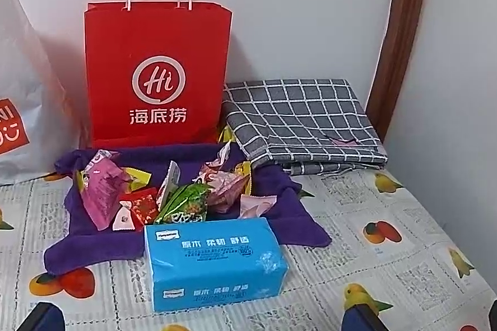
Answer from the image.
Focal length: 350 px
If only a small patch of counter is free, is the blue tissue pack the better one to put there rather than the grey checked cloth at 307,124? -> yes
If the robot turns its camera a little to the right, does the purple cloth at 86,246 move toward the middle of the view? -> no
